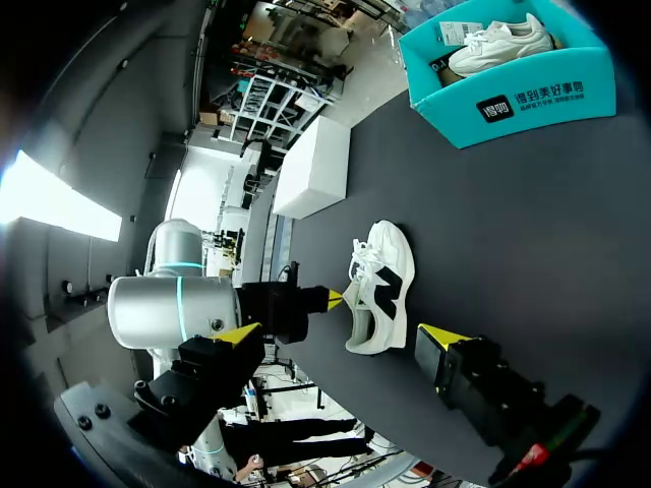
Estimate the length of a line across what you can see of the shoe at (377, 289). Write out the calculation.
Actual size ≈ 27.8 cm
Endpoints: (369, 354), (387, 220)
Size in the image = √((387 − 369)² + (354 − 220)²) = 135 px
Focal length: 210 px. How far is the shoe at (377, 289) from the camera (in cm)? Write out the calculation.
Distance = focal length × actual size / size in the image = 210 × 27.8 / 135 = 43.2 cm
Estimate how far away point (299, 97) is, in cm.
295.2
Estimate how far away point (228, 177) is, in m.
3.63
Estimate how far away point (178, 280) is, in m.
0.22
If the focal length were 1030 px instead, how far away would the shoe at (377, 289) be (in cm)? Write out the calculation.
Distance = focal length × actual size / size in the image = 1030 × 27.8 / 135 = 212.1 cm
